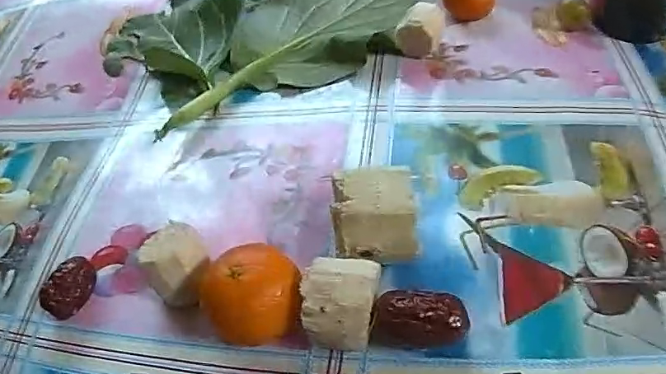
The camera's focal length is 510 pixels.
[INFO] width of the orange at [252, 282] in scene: 3.3 centimetres
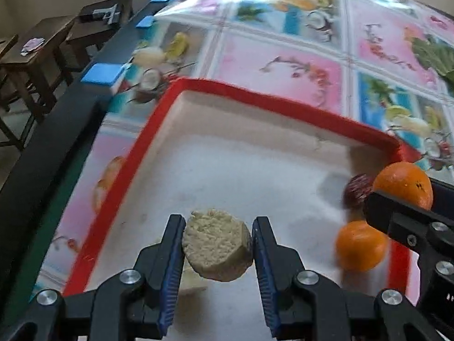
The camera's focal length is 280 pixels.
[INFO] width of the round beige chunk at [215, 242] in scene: 2.7 centimetres
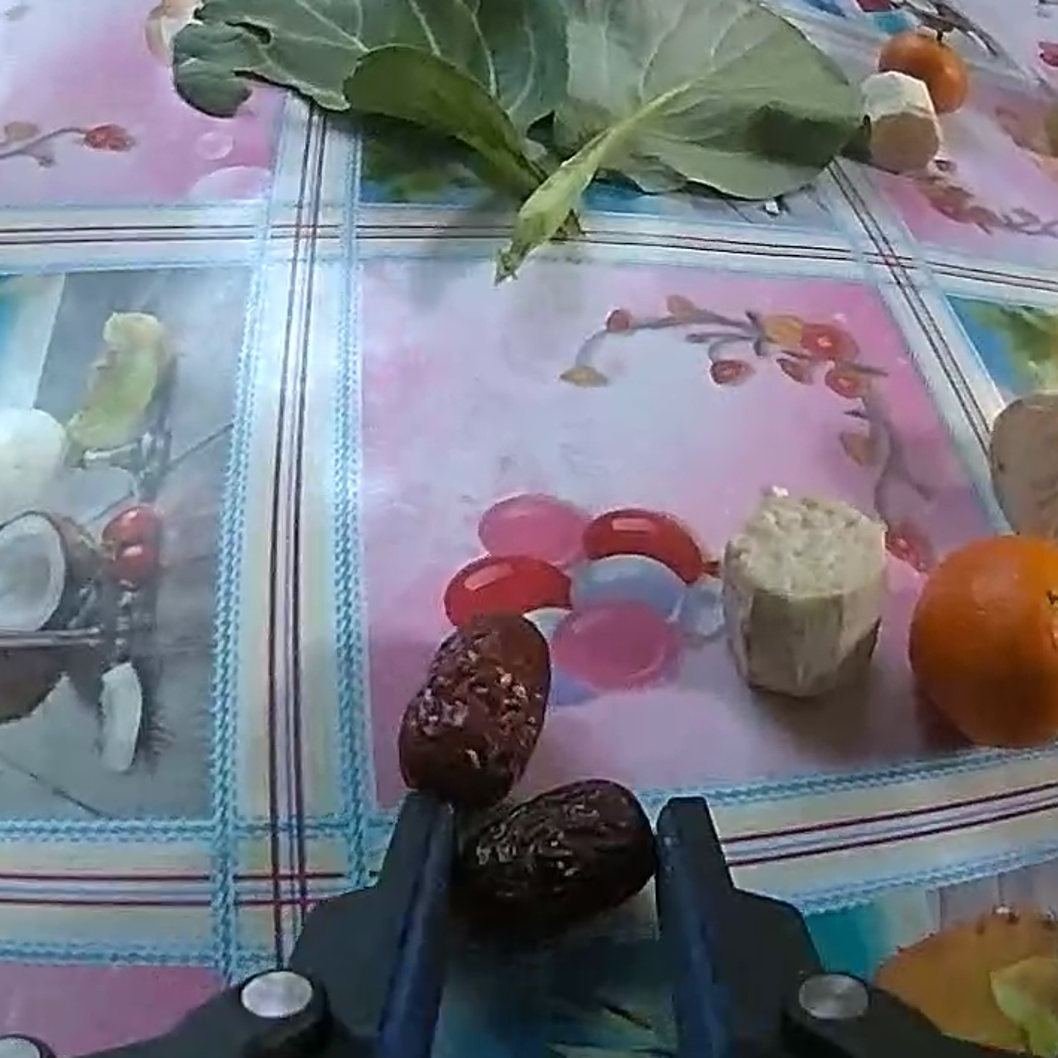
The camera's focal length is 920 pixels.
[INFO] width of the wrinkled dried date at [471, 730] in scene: 1.7 centimetres
